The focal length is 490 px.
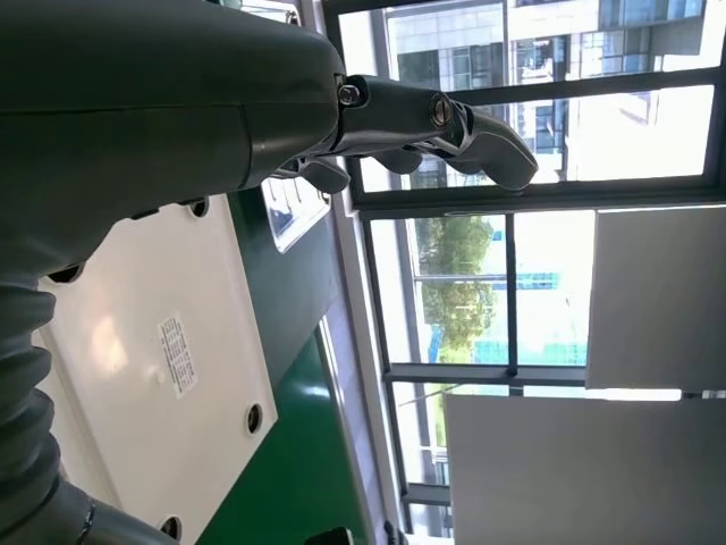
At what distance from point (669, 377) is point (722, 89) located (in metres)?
1.555

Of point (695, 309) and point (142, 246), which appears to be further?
point (695, 309)

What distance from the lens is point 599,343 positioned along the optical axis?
274.4 centimetres

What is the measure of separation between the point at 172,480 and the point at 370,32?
106.71 inches

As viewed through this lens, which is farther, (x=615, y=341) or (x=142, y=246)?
(x=615, y=341)

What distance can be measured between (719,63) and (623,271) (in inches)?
42.46

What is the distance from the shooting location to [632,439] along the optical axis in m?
2.936

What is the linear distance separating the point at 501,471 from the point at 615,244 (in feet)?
5.758

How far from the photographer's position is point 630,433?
115.46 inches

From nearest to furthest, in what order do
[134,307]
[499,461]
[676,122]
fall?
1. [134,307]
2. [676,122]
3. [499,461]

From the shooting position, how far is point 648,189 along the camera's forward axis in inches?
98.23

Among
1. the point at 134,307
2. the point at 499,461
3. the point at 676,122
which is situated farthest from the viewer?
the point at 499,461

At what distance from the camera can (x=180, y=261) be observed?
1.304 ft

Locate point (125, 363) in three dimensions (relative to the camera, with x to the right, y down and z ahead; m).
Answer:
(-0.159, 0.061, 0.338)

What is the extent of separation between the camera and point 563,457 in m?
3.125

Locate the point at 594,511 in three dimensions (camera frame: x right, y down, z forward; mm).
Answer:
(1546, 1590, 3141)

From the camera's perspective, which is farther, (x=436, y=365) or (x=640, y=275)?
(x=436, y=365)

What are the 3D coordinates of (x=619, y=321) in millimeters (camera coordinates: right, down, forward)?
(1442, 276, 2654)

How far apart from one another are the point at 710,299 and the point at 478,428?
5.321 ft

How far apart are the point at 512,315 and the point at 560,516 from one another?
1.438m

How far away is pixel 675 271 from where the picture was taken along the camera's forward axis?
8.080ft

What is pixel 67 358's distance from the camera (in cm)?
29.2

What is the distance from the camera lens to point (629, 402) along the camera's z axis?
113.78 inches
